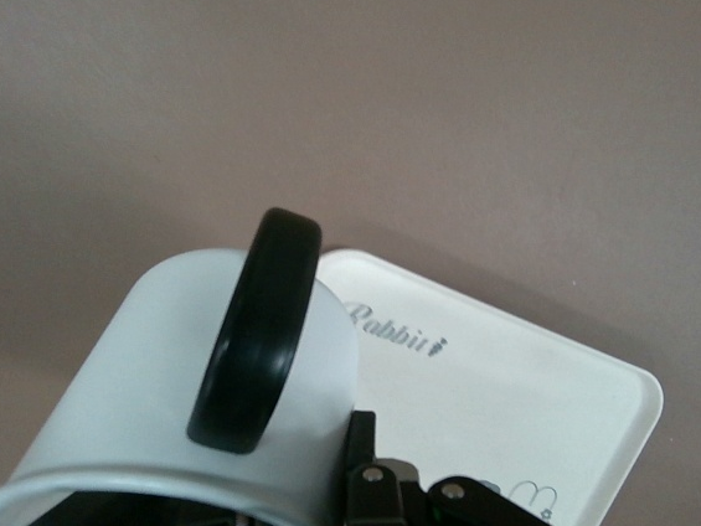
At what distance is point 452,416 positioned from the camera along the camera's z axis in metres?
0.359

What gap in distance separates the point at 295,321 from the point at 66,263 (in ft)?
0.890

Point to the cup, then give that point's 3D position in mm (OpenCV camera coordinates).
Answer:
(159,369), at (-44, 24, 112)

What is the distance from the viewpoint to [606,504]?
38.0 cm

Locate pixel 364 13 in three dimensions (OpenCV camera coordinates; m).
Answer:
(0.009, -0.157, 0.303)

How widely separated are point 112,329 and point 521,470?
350 mm

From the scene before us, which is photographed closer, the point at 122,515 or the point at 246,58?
the point at 122,515

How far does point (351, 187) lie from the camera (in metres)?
0.322

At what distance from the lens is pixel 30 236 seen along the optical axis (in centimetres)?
30.7

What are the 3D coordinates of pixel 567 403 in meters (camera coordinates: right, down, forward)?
(0.171, 0.111, 0.367)

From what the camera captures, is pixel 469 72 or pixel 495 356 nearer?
pixel 469 72

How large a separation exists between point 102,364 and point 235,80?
0.231 m

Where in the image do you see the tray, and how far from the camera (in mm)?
(505, 395), 360 mm

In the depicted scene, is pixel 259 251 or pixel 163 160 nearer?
pixel 259 251

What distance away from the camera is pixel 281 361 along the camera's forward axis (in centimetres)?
9.6

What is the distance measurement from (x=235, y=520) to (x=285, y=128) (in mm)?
256

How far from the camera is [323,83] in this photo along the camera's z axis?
30.9 centimetres

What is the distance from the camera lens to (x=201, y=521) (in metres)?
0.100

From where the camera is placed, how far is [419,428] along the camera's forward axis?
0.358 meters
